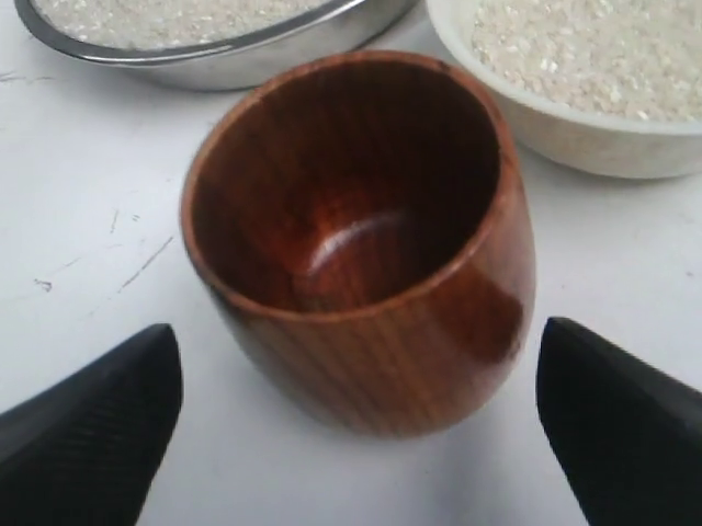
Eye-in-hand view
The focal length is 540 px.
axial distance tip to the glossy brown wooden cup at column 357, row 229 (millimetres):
45
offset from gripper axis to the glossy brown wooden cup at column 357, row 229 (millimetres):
1 to the right, 22 up
